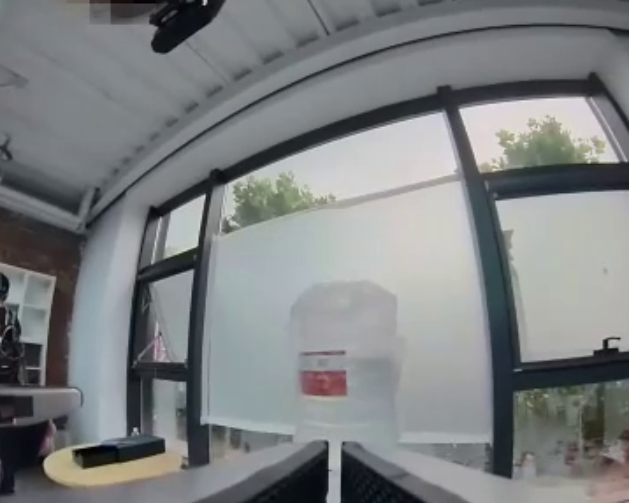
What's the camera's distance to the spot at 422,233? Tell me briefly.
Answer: The z-distance from the camera to the spot at 422,233 is 118.0 cm.
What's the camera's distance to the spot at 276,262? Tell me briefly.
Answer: The z-distance from the camera to the spot at 276,262 is 153.5 cm.
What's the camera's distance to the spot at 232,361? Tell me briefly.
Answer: The z-distance from the camera to the spot at 232,361 is 145.5 cm.
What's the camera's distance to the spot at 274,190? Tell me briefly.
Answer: The z-distance from the camera to the spot at 274,190 is 176.1 cm.
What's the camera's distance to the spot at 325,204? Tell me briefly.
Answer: The z-distance from the camera to the spot at 325,204 is 150.4 cm.
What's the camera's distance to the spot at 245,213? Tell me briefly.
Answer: The z-distance from the camera to the spot at 245,213 is 183.4 cm.
